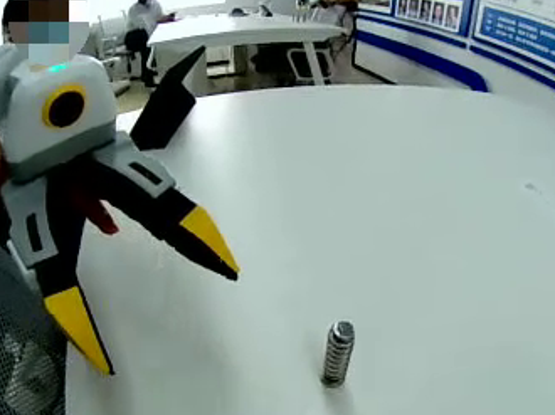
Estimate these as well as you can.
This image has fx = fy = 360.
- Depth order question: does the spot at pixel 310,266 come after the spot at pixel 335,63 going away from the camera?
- no
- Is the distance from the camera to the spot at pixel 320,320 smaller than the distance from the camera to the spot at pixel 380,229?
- yes
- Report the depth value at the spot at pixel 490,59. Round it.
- 218cm
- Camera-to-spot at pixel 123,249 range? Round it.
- 33cm
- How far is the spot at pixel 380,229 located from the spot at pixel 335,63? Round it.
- 238cm
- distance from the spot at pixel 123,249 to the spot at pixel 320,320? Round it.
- 20cm
